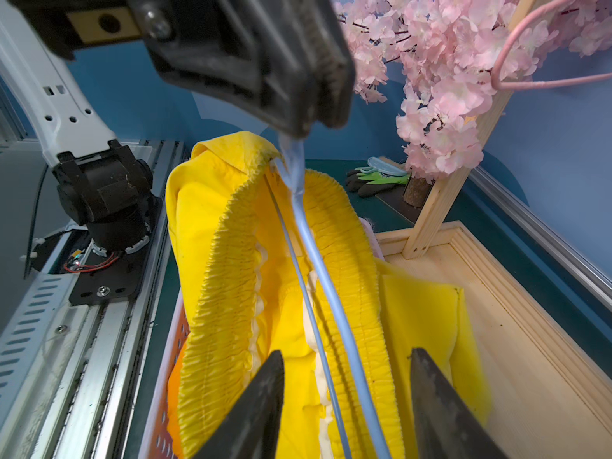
Determine the displacement, expressed in the gripper frame, that brings the fingertips to the blossom tree at <444, 37>. Reply in plain English. To get to the blossom tree at <444, 37>: 14.8 centimeters to the right, 13.9 centimeters up and 39.9 centimeters forward.
